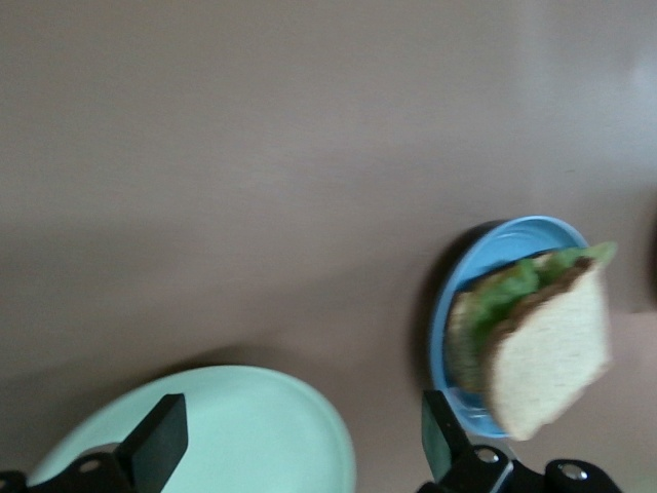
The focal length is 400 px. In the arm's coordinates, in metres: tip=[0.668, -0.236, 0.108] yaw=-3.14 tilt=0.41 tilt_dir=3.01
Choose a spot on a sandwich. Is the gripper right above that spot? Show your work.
Sandwich: pixel (544, 350)
Where the gripper would land: (248, 321)
Gap right in the image ~ 0.231 m
Gap up in the image ~ -0.044 m
Image right, in the arm's axes = (cos(yaw), sin(yaw)) = (cos(-3.14), sin(-3.14)) = (-1.000, -0.002)
Image up, in the arm's axes = (-sin(yaw), cos(yaw)) = (0.002, -1.000)
Move = gap right * image right + gap up * image up = 0.231 * (-1.000, -0.002) + (-0.044) * (0.002, -1.000) = (-0.231, 0.044) m
New position = tip + move = (0.668, -0.236) + (-0.231, 0.044) = (0.437, -0.192) m
Distance to move = sqrt((-0.231)**2 + 0.044**2) = 0.235 m
Lined up (within 0.02 m)? 0.235 >= 0.02, so no
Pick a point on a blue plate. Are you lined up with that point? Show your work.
Blue plate: pixel (485, 257)
Where the gripper would land: (248, 321)
Gap right in the image ~ 0.208 m
Gap up in the image ~ 0.029 m
Image right, in the arm's axes = (cos(yaw), sin(yaw)) = (cos(-3.14), sin(-3.14)) = (-1.000, -0.002)
Image up, in the arm's axes = (-sin(yaw), cos(yaw)) = (0.002, -1.000)
Move = gap right * image right + gap up * image up = 0.208 * (-1.000, -0.002) + 0.029 * (0.002, -1.000) = (-0.208, -0.029) m
New position = tip + move = (0.668, -0.236) + (-0.208, -0.029) = (0.460, -0.265) m
Distance to move = sqrt((-0.208)**2 + (-0.029)**2) = 0.210 m
Lined up (within 0.02 m)? 0.210 >= 0.02, so no
